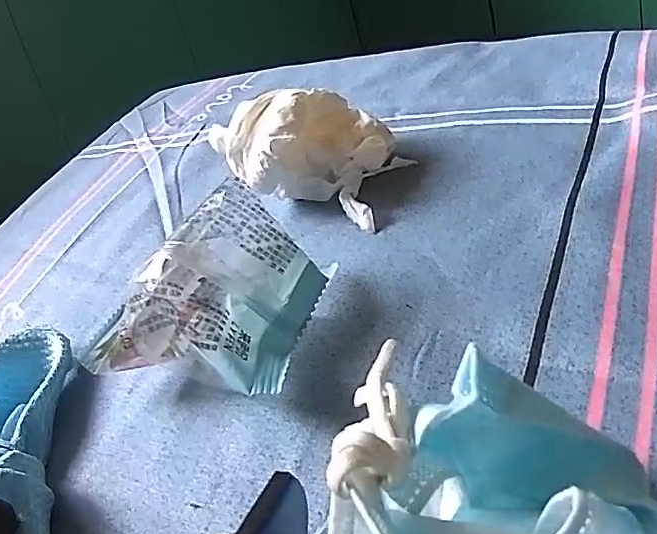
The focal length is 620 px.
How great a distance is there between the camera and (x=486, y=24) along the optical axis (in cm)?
167.2

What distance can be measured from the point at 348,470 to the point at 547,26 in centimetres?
176.1

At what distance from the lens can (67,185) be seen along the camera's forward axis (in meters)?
0.452

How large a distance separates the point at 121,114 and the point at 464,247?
993 mm

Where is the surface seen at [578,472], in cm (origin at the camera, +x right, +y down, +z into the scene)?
(4.8, 4.1, 11.0)

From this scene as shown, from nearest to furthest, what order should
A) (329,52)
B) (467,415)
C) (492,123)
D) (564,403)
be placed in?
1. (467,415)
2. (564,403)
3. (492,123)
4. (329,52)

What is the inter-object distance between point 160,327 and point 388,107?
8.48 inches

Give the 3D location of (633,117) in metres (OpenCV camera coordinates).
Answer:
(0.143, -0.076, 0.266)

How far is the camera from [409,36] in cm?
179.6

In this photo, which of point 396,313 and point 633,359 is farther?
point 396,313

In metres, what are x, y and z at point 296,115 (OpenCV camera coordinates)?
(-0.016, -0.067, 0.272)

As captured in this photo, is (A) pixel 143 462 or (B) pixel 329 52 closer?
(A) pixel 143 462

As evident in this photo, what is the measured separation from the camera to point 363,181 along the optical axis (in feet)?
0.969

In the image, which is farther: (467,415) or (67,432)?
(67,432)

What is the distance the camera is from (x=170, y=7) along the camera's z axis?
3.788 ft

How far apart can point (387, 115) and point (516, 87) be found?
7.6 cm

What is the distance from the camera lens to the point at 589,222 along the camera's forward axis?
220mm

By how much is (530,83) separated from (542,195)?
0.400ft

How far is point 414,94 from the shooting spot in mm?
367

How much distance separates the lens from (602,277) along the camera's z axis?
194 millimetres

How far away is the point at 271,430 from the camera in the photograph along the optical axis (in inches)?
7.52

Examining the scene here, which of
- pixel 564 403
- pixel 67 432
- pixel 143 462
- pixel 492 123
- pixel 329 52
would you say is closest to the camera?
pixel 564 403

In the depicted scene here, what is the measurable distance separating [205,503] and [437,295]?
0.347 feet
